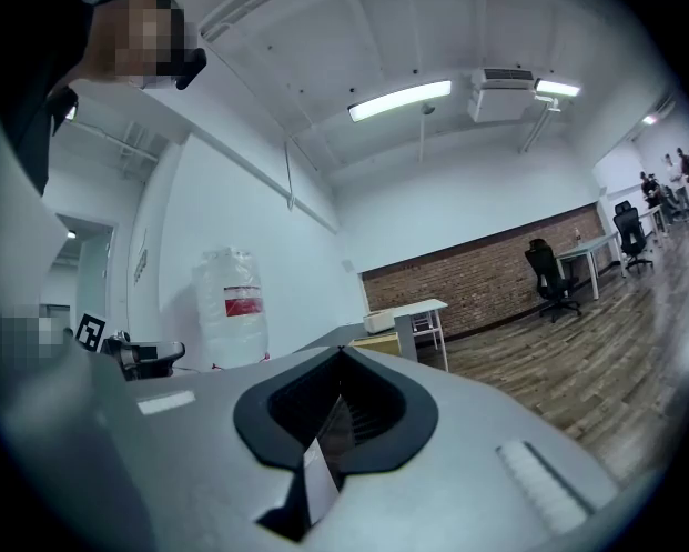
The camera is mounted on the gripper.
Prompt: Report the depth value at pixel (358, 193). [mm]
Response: about 2726 millimetres

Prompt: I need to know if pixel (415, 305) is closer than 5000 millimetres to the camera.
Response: yes

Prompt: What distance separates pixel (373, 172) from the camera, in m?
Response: about 2.64 metres

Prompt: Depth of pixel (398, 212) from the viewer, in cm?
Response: about 248 centimetres

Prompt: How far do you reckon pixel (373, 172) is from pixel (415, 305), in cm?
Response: about 232 centimetres

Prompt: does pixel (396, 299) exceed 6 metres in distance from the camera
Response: no

